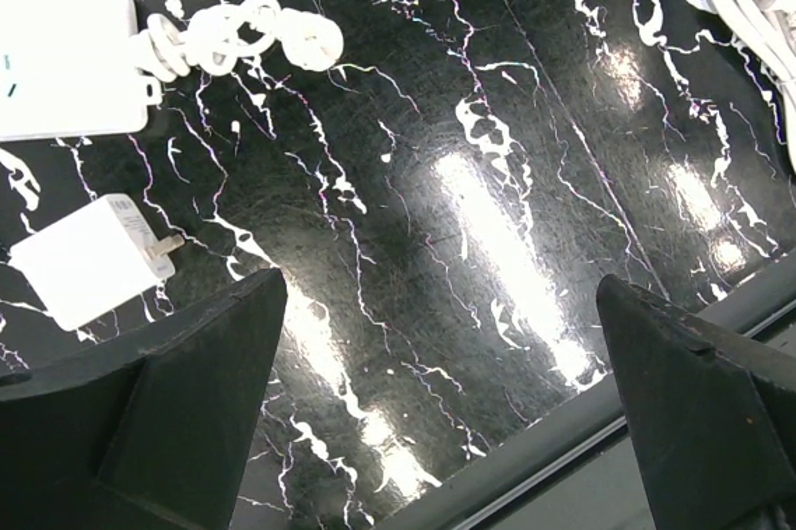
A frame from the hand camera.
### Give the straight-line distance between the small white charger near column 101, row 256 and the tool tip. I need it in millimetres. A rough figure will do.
228 mm

